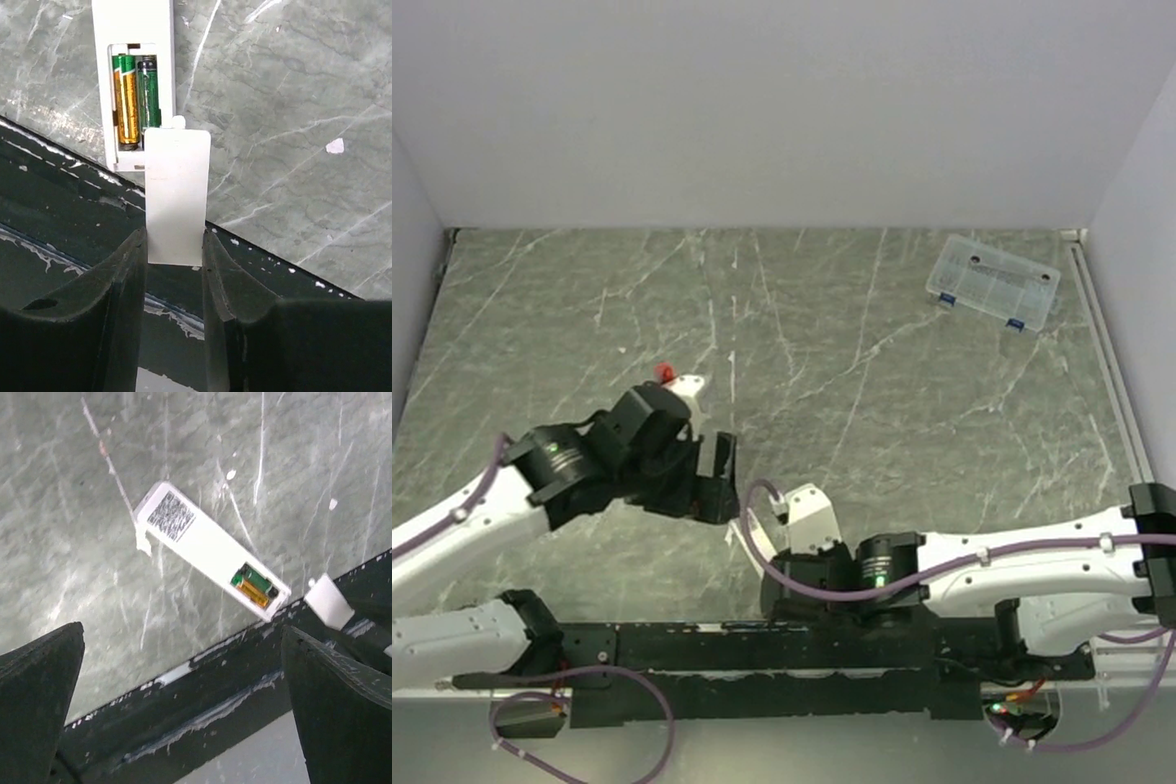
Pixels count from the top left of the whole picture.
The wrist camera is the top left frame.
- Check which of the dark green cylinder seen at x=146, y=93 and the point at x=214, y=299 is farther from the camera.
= dark green cylinder seen at x=146, y=93
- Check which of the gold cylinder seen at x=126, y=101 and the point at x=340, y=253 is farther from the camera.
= point at x=340, y=253
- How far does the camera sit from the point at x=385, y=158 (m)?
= 0.196
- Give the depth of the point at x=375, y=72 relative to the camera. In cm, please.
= 18.2
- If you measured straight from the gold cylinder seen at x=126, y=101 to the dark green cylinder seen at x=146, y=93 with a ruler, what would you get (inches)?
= 0.4
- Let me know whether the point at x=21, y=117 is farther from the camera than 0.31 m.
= No.
